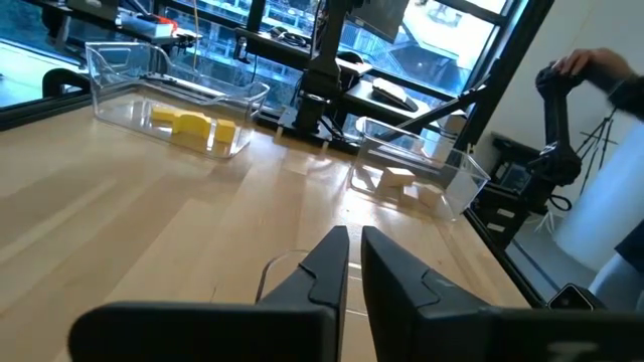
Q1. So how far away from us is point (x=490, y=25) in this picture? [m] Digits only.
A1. 3.375

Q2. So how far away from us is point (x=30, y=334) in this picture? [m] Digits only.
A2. 0.209

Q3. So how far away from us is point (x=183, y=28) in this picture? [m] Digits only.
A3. 2.372

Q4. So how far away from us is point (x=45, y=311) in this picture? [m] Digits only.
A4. 0.225

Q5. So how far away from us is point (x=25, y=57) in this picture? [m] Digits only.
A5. 3.103

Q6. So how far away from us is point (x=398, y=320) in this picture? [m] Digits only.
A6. 0.065

